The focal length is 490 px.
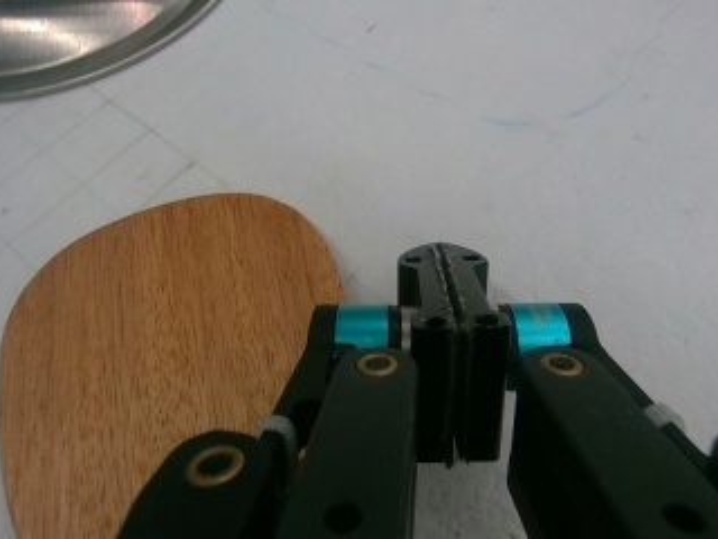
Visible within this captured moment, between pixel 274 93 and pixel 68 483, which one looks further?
pixel 274 93

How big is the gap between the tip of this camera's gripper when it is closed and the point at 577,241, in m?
0.041

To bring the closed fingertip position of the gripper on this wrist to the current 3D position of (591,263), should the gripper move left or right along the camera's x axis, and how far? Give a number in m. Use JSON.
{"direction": "right", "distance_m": 0.040}

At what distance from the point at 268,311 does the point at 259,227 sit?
0.021m

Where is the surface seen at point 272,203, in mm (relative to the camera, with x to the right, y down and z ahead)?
(-21, -16, 120)

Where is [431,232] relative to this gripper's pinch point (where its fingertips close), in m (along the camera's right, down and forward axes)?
(0.003, -0.016, 0.010)

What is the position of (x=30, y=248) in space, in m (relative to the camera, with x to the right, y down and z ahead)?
(-0.085, -0.005, 0.131)

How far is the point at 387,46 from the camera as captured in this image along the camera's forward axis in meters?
0.153

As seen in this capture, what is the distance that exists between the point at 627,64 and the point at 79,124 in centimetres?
16.5

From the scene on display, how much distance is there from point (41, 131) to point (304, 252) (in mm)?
96

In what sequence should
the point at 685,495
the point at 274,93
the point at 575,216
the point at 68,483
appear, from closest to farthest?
the point at 685,495, the point at 68,483, the point at 575,216, the point at 274,93

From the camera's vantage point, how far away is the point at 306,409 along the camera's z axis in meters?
0.069

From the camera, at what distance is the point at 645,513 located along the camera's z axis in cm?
4.1

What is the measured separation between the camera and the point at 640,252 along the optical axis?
113mm

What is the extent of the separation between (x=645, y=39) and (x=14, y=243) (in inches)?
7.48

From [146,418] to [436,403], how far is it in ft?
0.201

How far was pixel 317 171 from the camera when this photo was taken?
0.133 metres

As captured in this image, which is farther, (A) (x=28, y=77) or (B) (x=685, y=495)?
(A) (x=28, y=77)

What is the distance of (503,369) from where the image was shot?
72 mm

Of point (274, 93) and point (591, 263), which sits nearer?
point (591, 263)

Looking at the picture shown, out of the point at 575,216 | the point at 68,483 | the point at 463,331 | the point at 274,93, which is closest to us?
the point at 463,331

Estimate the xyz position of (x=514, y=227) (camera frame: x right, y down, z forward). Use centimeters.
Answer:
(3.9, -1.0, 11.9)

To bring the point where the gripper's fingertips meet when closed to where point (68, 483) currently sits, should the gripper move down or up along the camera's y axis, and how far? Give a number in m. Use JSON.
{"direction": "down", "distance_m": 0.035}

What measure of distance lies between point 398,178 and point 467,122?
27 millimetres

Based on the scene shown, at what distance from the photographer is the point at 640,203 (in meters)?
0.119

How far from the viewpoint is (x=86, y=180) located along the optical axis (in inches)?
5.47

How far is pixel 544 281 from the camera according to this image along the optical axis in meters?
0.112
